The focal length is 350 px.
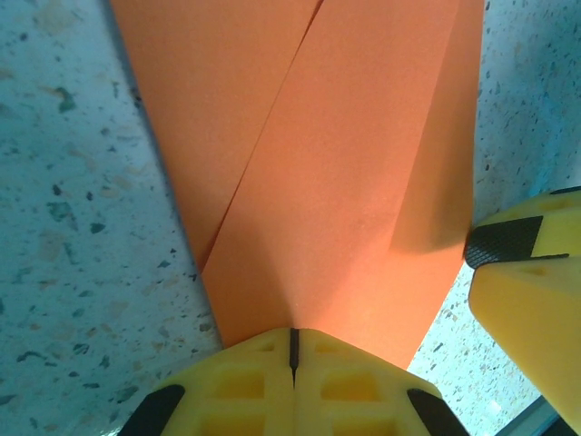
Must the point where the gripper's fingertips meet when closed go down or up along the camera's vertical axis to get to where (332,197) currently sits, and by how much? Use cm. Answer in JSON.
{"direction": "up", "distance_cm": 3.9}

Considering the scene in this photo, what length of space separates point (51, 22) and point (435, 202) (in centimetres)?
10.3

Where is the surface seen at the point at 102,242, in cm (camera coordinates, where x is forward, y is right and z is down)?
(6.3, -3.4, 0.4)

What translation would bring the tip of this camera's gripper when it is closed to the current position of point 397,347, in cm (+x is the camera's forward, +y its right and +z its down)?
(3.1, 3.6, 1.2)

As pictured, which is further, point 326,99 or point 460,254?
point 460,254

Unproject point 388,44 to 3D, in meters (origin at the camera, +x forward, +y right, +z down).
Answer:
(0.083, 0.023, -0.041)

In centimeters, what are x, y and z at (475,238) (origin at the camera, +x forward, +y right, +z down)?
(12.4, 6.5, 0.7)

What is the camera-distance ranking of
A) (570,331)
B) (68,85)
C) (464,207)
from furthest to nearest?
(464,207)
(570,331)
(68,85)

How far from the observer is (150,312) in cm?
7.2

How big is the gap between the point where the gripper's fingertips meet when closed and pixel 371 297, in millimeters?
29

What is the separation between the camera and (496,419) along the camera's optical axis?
20.1 centimetres

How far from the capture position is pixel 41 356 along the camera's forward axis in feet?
0.207

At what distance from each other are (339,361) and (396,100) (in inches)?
2.51

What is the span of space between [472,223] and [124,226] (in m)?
0.114

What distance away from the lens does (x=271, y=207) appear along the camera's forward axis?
0.079 m

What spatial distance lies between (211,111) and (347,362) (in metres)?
0.056

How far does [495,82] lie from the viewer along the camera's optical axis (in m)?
0.110

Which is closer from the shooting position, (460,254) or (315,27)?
(315,27)

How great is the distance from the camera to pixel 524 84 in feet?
0.389

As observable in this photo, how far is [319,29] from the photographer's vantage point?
0.236 feet

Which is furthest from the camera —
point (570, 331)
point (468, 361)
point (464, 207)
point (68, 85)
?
point (468, 361)

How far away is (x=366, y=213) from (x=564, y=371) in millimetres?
57

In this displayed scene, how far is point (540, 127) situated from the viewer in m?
0.133

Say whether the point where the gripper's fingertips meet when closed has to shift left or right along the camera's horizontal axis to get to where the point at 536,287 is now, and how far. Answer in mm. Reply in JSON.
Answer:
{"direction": "right", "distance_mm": 57}

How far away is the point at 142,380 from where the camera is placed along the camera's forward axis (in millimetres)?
75

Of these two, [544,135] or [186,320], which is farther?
[544,135]

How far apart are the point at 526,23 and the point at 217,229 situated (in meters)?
0.115
